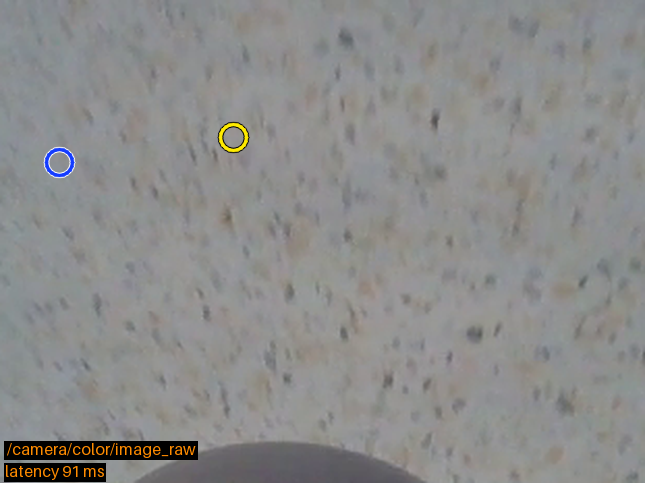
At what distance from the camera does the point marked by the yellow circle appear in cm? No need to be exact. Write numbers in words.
twenty-one centimetres
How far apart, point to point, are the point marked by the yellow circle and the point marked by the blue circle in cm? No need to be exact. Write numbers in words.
six centimetres
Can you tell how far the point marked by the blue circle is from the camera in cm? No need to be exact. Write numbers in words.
twenty-three centimetres
